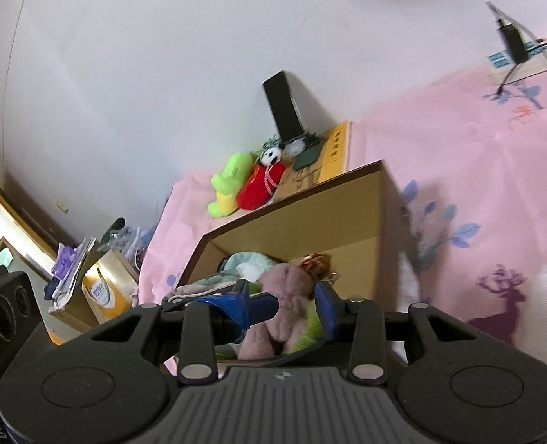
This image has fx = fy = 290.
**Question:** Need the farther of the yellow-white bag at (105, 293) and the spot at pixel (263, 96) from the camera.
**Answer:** The yellow-white bag at (105, 293).

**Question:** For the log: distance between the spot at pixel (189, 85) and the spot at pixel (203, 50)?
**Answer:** Roughly 11.2 cm.

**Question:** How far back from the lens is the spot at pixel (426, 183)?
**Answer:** Roughly 36.7 cm.

